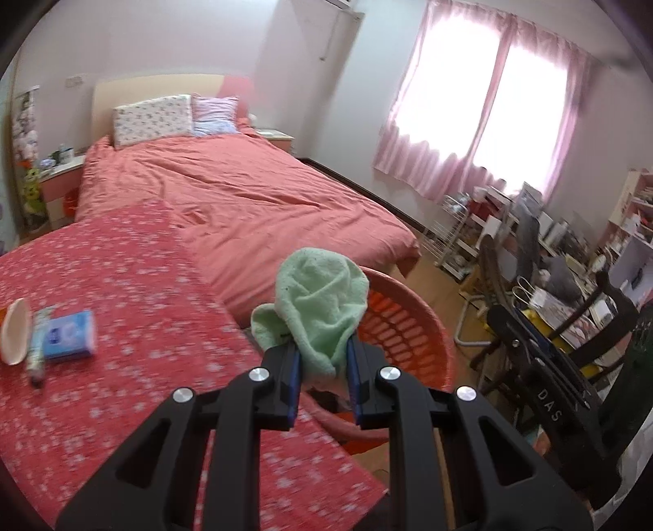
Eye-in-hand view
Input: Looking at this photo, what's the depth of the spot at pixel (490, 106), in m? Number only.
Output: 1.37
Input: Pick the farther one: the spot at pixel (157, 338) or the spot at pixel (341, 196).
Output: spot at pixel (341, 196)
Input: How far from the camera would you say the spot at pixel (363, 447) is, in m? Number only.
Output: 0.24
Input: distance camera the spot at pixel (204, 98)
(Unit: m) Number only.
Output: 1.55
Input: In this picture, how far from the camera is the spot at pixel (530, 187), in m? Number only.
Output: 1.32
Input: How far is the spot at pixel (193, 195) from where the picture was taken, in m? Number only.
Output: 0.93
